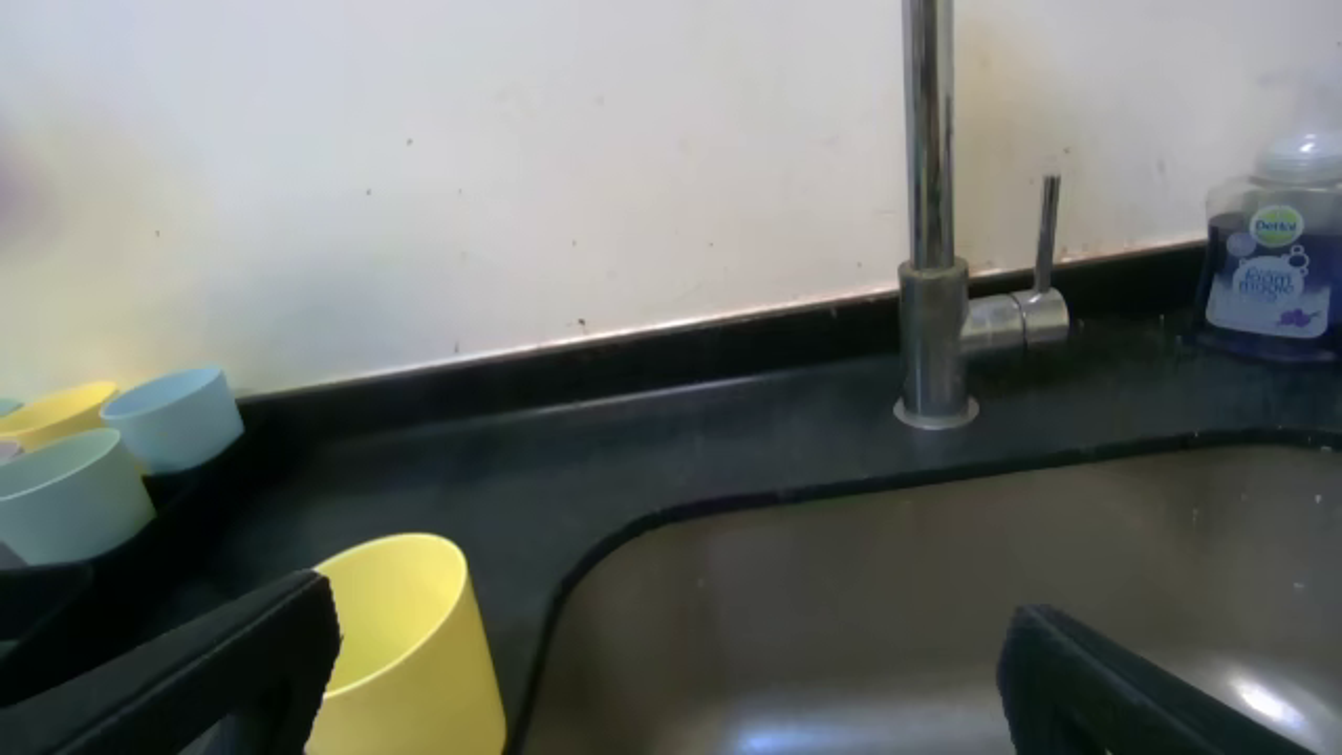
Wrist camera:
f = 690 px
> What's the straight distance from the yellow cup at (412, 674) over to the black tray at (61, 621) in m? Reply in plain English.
Measured in 3D, the distance from the yellow cup at (412, 674) to the black tray at (61, 621) is 0.267 m.
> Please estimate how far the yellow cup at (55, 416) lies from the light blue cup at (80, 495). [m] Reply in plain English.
Going straight from the yellow cup at (55, 416) to the light blue cup at (80, 495) covers 0.164 m.
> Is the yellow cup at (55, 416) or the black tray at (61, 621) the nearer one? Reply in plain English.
Comparing the yellow cup at (55, 416) with the black tray at (61, 621), the nearer to the camera is the black tray.
